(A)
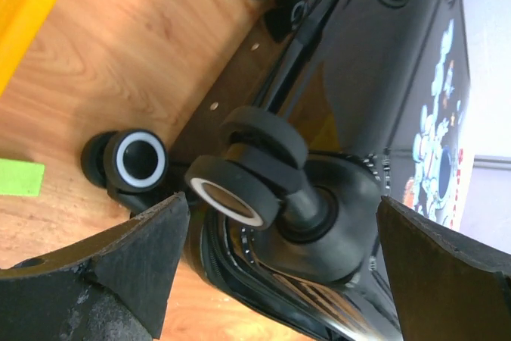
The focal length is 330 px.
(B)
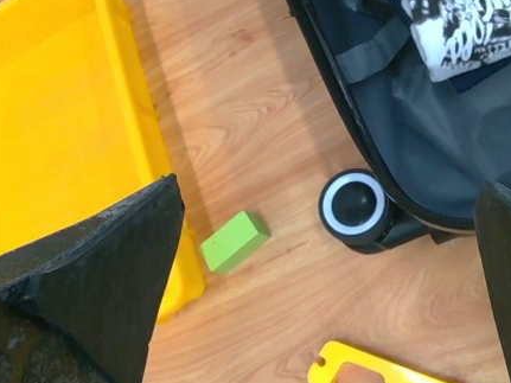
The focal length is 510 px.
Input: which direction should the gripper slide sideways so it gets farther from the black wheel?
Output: left
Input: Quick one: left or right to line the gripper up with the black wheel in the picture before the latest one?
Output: left
